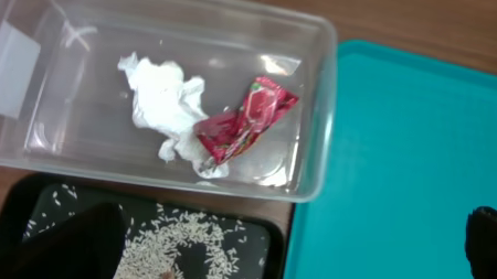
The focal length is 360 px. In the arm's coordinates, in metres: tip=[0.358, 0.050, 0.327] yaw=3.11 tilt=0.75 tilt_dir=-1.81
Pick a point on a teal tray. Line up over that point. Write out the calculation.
Teal tray: pixel (432, 148)
Where the gripper would land: (239, 200)
Error right in the image ≈ 0.247 m
Error up in the image ≈ 0.068 m
Image right, in the arm's axes = (cos(yaw), sin(yaw)) = (cos(3.11), sin(3.11)) = (-1.000, 0.032)
Image up, in the arm's axes = (-sin(yaw), cos(yaw)) = (-0.032, -1.000)
Move = error right · image right + error up · image up = 0.247 · (-1.000, 0.032) + 0.068 · (-0.032, -1.000) = (-0.249, -0.060) m
Goal = tip + move = (0.358, 0.050) + (-0.249, -0.060) = (0.109, -0.010) m
Length of the move = √((-0.249)² + (-0.060)²) = 0.256 m
Lined up before moving (within 0.02 m)? 0.256 ≥ 0.02, so no
